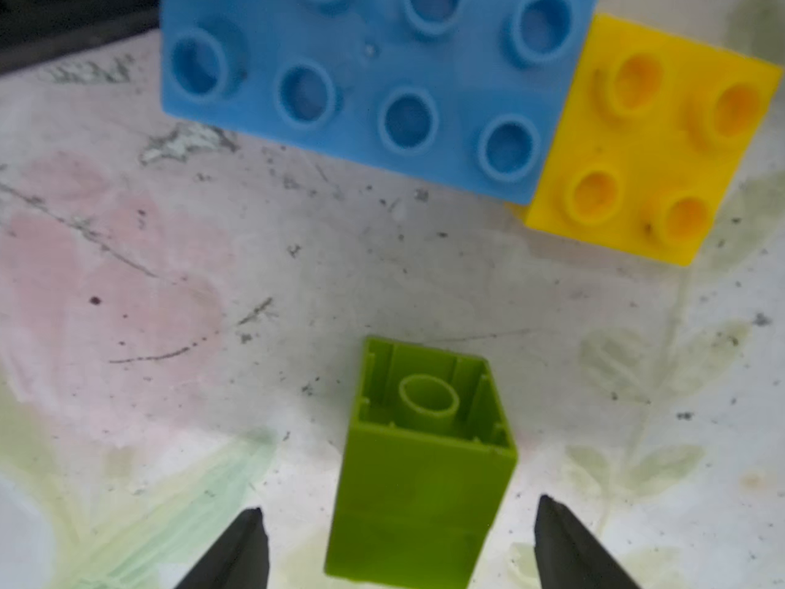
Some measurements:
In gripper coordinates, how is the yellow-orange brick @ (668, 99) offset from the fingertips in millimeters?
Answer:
right by 42, then up by 85, then forward by 10
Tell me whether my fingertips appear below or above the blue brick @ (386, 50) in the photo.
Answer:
below
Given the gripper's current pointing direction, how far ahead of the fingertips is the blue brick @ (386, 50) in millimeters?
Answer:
9
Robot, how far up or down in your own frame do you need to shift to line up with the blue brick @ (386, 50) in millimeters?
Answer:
up by 91
